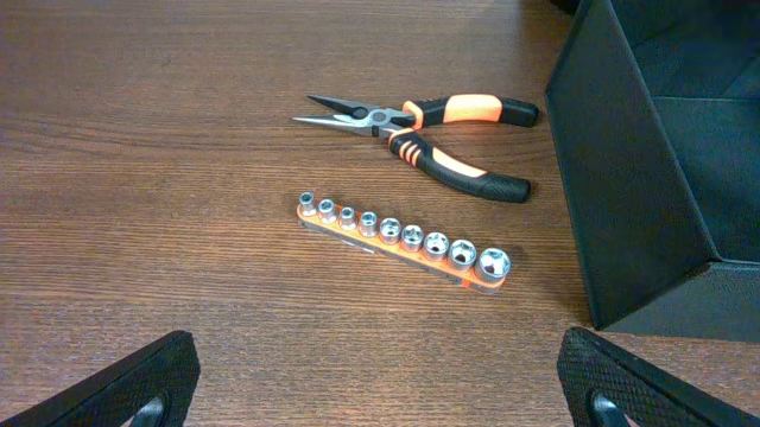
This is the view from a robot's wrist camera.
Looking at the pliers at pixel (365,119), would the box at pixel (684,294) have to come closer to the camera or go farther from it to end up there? farther
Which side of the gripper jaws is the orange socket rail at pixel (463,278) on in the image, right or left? right
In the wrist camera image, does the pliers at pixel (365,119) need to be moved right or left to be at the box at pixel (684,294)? right
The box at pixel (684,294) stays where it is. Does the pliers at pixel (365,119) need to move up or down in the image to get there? down
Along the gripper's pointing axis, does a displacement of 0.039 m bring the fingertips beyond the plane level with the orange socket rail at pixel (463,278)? no
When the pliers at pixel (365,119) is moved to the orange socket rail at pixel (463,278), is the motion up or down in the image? down
